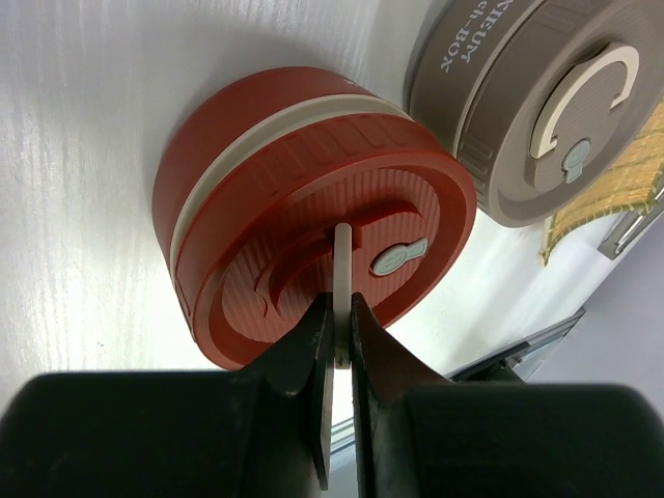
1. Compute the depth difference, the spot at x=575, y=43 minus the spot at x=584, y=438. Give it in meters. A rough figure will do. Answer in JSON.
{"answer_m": 0.11}
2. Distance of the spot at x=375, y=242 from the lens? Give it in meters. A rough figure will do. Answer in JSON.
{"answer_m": 0.14}
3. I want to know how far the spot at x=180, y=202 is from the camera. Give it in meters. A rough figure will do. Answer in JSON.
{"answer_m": 0.13}
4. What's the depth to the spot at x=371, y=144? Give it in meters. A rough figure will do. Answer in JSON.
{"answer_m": 0.11}
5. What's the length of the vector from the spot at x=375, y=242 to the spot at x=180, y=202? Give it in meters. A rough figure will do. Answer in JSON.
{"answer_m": 0.06}
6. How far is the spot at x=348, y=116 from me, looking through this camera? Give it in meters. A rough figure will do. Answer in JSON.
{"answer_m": 0.12}
